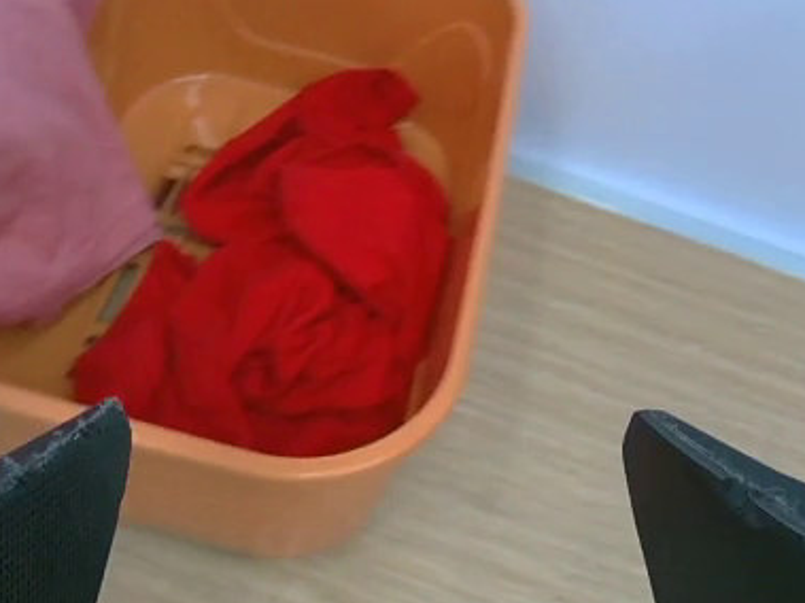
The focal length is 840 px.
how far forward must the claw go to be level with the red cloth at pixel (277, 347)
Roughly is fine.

19 cm

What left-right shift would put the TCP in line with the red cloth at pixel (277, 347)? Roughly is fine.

left 6 cm

